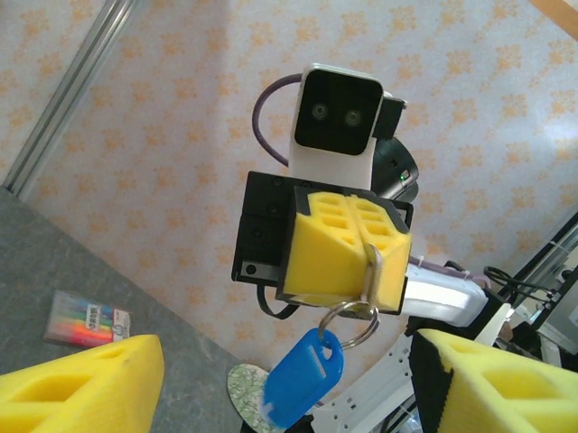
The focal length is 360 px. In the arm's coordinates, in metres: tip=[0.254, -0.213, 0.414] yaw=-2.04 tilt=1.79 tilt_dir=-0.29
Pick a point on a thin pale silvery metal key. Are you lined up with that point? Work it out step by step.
Thin pale silvery metal key: at (371, 271)
Going straight down, the gripper lands: below the image
Error right in the image ≈ 0.017 m
Error up in the image ≈ 0.033 m
Image right, in the arm's axes = (cos(yaw), sin(yaw)) = (cos(-2.04), sin(-2.04)) = (-0.452, -0.892)
Image up, in the arm's axes = (-sin(yaw), cos(yaw)) = (0.892, -0.452)
Move = error right × image right + error up × image up = 0.017 × (-0.452, -0.892) + 0.033 × (0.892, -0.452) = (0.022, -0.030) m
Target = tip + move = (0.254, -0.213) + (0.022, -0.030) = (0.276, -0.243) m
Distance to move = √(0.022² + (-0.030)²) = 0.037 m
Lined up (within 0.02 m)? 0.037 ≥ 0.02, so no
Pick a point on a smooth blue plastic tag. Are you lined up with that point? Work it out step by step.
Smooth blue plastic tag: at (302, 372)
Going straight down, the gripper lands: below the image
Error right in the image ≈ 0.017 m
Error up in the image ≈ 0.022 m
Image right, in the arm's axes = (cos(yaw), sin(yaw)) = (cos(-2.04), sin(-2.04)) = (-0.452, -0.892)
Image up, in the arm's axes = (-sin(yaw), cos(yaw)) = (0.892, -0.452)
Move = error right × image right + error up × image up = 0.017 × (-0.452, -0.892) + 0.022 × (0.892, -0.452) = (0.012, -0.025) m
Target = tip + move = (0.254, -0.213) + (0.012, -0.025) = (0.266, -0.238) m
Distance to move = √(0.012² + (-0.025)²) = 0.028 m
Lined up (within 0.02 m)? 0.028 ≥ 0.02, so no
